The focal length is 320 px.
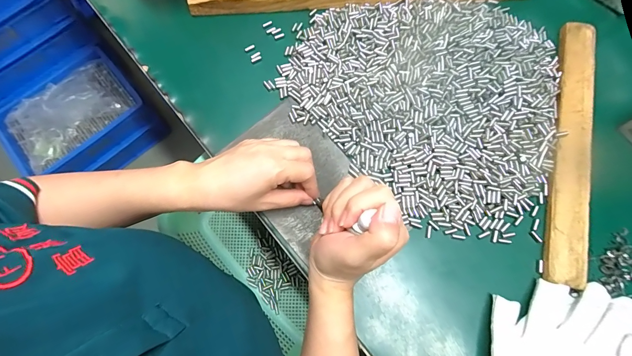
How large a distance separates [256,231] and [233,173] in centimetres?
20.1

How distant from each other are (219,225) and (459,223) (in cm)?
32.9

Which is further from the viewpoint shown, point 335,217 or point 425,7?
point 425,7

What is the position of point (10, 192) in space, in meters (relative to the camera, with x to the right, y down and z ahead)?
(-0.267, 0.013, 0.280)

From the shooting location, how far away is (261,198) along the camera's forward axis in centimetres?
30.4

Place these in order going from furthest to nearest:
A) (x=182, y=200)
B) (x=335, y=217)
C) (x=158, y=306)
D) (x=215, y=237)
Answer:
(x=215, y=237)
(x=182, y=200)
(x=335, y=217)
(x=158, y=306)

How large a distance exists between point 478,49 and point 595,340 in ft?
1.055

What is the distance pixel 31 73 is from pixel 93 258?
1.157m

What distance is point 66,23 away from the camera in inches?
38.77

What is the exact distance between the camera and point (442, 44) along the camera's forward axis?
15.18 inches

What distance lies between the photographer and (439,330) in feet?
1.008

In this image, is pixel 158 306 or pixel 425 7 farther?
pixel 425 7

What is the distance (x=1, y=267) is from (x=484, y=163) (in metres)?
0.406

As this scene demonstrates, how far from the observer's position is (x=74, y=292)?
0.190m

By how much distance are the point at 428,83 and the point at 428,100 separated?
21mm

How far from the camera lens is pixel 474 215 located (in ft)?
1.111

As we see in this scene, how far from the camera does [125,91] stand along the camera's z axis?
1.055 m

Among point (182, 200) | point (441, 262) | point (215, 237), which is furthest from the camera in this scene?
point (215, 237)

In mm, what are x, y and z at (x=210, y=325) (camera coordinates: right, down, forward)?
(-73, 102, 221)

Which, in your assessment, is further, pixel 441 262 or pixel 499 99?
pixel 499 99

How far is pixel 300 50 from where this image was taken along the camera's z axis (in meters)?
0.401

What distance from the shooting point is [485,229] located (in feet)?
1.101

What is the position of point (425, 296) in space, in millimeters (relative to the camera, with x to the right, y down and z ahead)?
(109, 118, 320)
